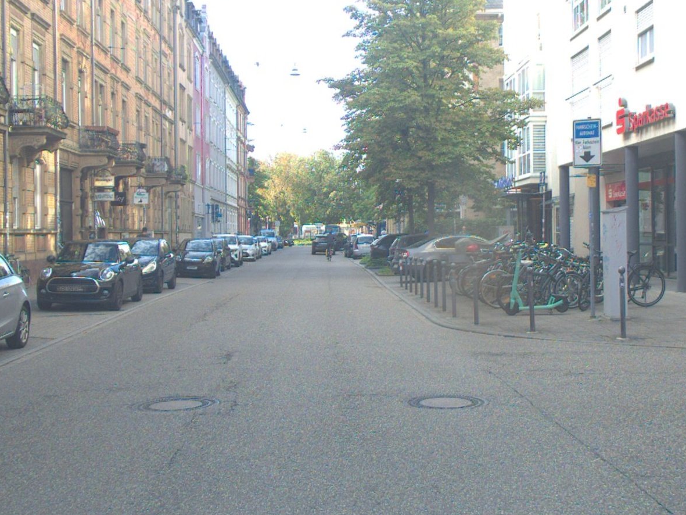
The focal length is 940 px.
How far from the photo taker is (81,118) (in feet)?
119

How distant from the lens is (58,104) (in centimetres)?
2846

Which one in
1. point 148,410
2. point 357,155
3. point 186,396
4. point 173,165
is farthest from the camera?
point 173,165

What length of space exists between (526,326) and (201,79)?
6062 cm

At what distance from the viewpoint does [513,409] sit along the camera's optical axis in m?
7.92

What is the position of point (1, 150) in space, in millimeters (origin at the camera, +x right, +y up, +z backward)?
(-9586, 2869, -26547)

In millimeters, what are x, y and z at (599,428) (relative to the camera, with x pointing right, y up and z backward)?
(1955, -1236, -7130)

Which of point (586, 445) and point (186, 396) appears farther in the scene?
point (186, 396)

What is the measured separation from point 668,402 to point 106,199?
31.7 metres

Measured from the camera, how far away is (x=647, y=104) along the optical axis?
20696 mm

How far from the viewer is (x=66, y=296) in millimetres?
19657

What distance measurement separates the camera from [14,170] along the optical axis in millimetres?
27555

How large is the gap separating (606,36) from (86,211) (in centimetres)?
2137

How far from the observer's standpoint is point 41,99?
30913 millimetres

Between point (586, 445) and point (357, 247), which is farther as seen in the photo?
point (357, 247)

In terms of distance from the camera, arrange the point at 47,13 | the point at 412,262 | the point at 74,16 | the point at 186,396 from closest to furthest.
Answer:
1. the point at 186,396
2. the point at 412,262
3. the point at 47,13
4. the point at 74,16

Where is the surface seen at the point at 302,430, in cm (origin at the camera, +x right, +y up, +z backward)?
(-31, -126, -721)

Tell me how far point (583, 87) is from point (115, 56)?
23422 mm

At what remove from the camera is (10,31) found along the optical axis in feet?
90.6

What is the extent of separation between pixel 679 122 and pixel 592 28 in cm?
684

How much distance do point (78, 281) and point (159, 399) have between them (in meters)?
11.5

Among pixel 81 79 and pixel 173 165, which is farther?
pixel 173 165

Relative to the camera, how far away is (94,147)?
3734 cm
